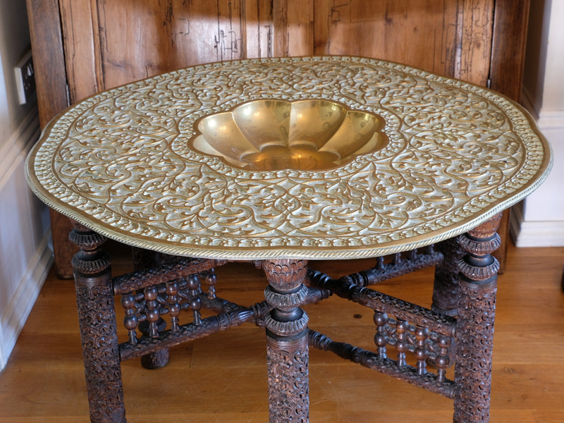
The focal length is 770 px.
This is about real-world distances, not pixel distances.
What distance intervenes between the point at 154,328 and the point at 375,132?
2.35ft

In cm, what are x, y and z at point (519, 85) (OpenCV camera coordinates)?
(76, -40, 244)

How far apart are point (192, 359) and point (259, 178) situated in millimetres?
859

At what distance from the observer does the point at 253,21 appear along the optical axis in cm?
245

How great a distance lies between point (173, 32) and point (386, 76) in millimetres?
744

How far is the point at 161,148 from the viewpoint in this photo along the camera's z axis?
5.78 feet

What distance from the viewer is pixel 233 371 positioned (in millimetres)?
2214

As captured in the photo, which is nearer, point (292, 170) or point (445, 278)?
point (292, 170)

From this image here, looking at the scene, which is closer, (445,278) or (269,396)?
(269,396)

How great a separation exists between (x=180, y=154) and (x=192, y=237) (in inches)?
14.5

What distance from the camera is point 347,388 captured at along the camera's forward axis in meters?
2.12

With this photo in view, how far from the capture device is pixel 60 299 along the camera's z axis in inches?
101

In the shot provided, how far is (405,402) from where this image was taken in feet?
6.79

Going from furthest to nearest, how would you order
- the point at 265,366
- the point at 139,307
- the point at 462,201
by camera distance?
1. the point at 265,366
2. the point at 139,307
3. the point at 462,201

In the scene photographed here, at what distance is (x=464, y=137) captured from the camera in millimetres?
1765

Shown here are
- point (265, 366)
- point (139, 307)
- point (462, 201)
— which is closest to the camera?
point (462, 201)

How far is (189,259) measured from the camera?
6.18ft

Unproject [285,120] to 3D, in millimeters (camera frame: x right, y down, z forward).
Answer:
(10, -237, 2008)

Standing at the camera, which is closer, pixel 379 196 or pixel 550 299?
pixel 379 196

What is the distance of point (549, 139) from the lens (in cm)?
266

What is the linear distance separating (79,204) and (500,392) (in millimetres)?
1251

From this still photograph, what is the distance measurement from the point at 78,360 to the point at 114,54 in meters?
0.95

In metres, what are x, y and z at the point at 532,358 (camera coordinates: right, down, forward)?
(0.72, 0.43, 2.22)
